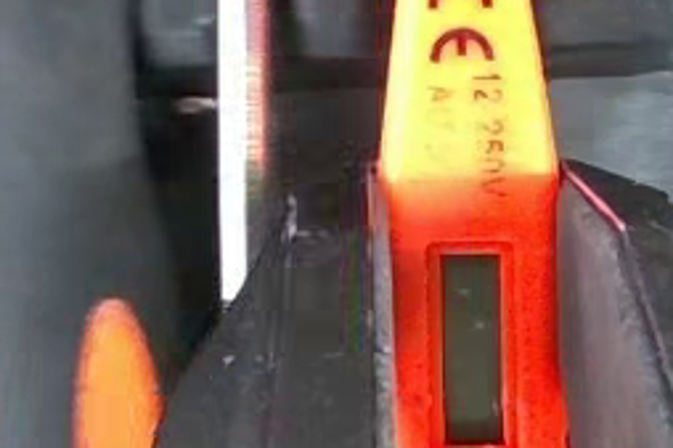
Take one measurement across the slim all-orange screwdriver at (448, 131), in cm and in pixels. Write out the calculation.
Real size ≈ 1.6 cm
Endpoints: (378, 134), (553, 129)
Size in pixels = √((553 - 378)² + (134 - 129)²) = 175 px
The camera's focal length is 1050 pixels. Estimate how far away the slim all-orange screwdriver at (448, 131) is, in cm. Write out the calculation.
Distance = focal length × real size / size in pixels = 1050 × 1.6 / 175 = 9.6 cm
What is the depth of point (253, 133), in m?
0.11
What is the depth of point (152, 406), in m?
0.10
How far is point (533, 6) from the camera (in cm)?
10.6
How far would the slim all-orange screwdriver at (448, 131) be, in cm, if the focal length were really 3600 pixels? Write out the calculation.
Distance = focal length × real size / size in pixels = 3600 × 1.6 / 175 = 32.9 cm
